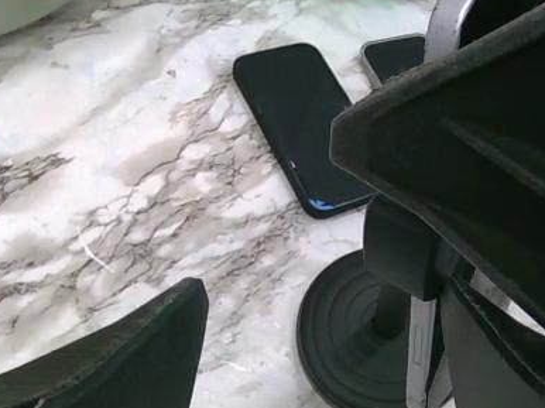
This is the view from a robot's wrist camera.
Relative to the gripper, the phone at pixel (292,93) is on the left.
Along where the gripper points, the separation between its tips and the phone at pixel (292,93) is 271 mm.
